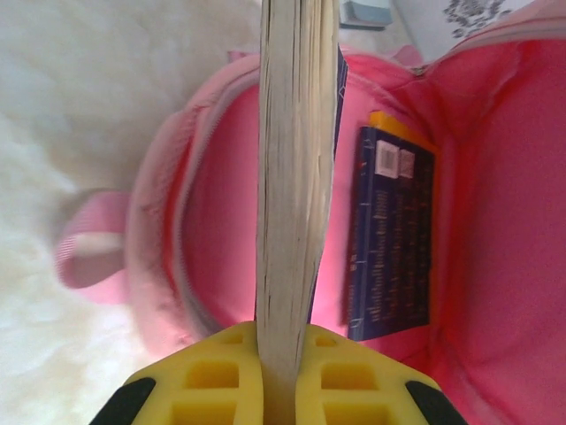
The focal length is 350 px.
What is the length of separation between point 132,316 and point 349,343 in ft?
0.57

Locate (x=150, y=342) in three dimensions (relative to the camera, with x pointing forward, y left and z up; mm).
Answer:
(220, 80, -80)

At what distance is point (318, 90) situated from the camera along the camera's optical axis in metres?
0.06

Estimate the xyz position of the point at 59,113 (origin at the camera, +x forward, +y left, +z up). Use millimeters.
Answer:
(187, 118, 55)

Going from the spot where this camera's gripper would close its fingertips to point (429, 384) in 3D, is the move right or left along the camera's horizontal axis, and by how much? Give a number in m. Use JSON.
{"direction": "right", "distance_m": 0.027}

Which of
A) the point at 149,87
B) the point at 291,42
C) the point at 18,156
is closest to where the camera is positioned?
the point at 291,42

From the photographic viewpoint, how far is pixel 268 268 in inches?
2.68

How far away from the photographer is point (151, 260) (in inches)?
8.05

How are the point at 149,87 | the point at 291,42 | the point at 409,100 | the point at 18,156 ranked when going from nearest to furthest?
the point at 291,42 → the point at 18,156 → the point at 149,87 → the point at 409,100

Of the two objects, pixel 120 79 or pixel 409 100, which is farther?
pixel 409 100

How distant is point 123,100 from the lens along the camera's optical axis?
0.688ft

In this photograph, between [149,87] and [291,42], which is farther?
[149,87]

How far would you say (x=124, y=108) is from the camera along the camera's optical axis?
210 millimetres

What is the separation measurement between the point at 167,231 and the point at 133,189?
36 mm

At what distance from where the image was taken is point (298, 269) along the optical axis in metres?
0.07

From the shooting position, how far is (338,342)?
0.08 meters

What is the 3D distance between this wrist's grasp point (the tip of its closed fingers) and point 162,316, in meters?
0.14

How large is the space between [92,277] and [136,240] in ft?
0.10

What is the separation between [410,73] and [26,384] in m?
0.34

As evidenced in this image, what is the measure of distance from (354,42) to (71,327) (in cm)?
36.7

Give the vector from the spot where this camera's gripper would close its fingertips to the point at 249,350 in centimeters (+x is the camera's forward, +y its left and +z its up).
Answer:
(-1.9, 0.7, 0.5)

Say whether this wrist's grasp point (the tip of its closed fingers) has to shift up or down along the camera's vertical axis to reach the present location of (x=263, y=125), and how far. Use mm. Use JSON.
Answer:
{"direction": "up", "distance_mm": 51}

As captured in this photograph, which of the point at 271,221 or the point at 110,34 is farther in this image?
the point at 110,34

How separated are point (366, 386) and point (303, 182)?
43mm

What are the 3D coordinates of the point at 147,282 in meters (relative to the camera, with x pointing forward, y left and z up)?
(0.205, 0.077, -0.040)

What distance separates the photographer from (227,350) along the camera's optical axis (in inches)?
2.96

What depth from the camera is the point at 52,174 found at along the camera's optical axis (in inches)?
7.25
